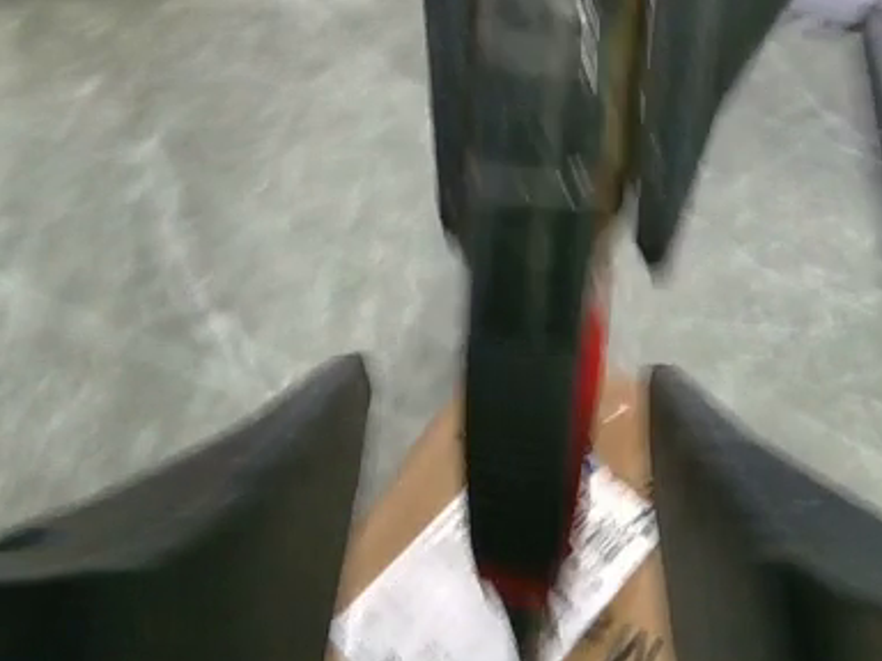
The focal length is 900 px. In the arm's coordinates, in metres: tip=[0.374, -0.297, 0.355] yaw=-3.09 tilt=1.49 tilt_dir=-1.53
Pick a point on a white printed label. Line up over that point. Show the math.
White printed label: at (423, 639)
Where the gripper would land: (505, 383)
Offset right in the picture ≈ -0.009 m
Offset up in the picture ≈ 0.012 m, after correcting for the viewing angle (in raw pixels, the point is below the landing spot)
Picture right, in the arm's axes = (cos(yaw), sin(yaw)) = (cos(-3.09), sin(-3.09)) = (-0.999, -0.052)
Picture up, in the arm's axes = (-sin(yaw), cos(yaw)) = (0.052, -0.999)
Move = offset right · picture right + offset up · picture up = -0.009 · (-0.999, -0.052) + 0.012 · (0.052, -0.999) = (0.010, -0.012) m
Goal = tip + move = (0.374, -0.297) + (0.010, -0.012) = (0.384, -0.309) m
Length of the move = √(0.010² + (-0.012)²) = 0.016 m
Lined up before moving (within 0.02 m)? 0.016 < 0.02, so yes
